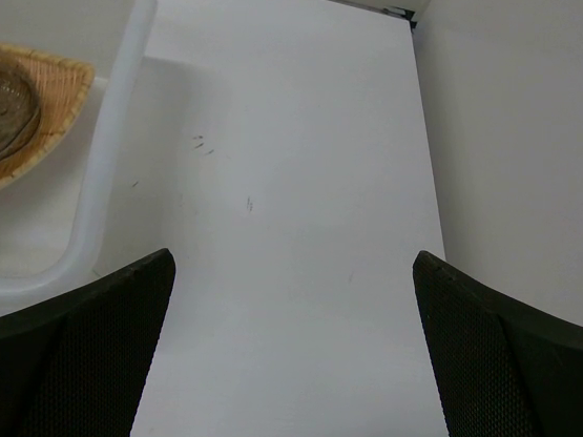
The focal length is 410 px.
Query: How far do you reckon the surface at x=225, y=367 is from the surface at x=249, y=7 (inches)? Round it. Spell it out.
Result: eighteen inches
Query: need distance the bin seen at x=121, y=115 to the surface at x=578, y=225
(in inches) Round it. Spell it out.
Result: fifteen inches
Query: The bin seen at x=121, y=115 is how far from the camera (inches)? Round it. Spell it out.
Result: twelve inches
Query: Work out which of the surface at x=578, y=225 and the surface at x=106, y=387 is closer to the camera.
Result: the surface at x=106, y=387
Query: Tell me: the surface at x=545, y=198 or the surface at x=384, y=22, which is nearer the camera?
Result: the surface at x=545, y=198
